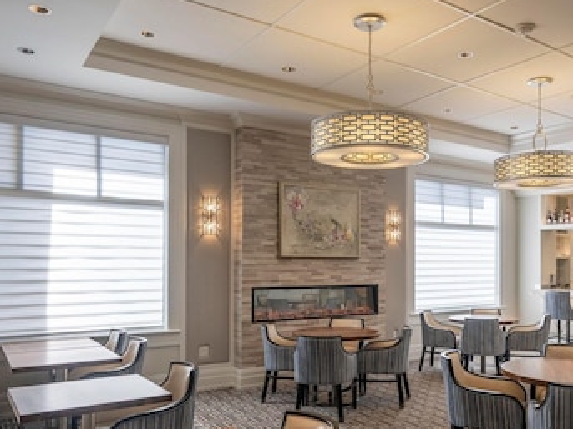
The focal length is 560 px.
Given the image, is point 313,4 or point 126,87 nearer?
point 313,4

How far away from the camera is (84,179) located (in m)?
6.32

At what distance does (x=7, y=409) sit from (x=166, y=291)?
1884 mm

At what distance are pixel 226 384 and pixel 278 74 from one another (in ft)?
11.9

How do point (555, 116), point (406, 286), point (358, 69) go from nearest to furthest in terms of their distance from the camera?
point (358, 69)
point (555, 116)
point (406, 286)

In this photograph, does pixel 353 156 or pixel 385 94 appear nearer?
pixel 353 156

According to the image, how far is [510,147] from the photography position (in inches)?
320

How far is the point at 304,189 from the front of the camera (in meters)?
7.17

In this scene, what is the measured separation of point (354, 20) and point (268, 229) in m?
3.04

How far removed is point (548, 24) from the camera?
4363 mm

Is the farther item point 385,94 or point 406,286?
point 406,286

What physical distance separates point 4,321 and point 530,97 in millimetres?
5997

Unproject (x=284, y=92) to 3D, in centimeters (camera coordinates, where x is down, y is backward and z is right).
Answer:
(-131, -627, 1)

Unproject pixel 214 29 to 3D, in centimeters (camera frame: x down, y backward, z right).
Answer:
(-153, -492, -57)

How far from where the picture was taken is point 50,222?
20.1 feet

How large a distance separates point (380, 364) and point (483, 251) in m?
4.56

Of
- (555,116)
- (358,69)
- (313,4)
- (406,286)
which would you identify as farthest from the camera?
(406,286)

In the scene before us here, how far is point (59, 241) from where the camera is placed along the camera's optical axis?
242 inches

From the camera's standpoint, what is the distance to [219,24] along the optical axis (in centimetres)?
481

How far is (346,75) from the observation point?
5.87 meters

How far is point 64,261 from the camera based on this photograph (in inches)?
242

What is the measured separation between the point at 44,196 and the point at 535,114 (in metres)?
5.73

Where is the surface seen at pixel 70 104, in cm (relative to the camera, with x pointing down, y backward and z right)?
(-111, -621, -216)
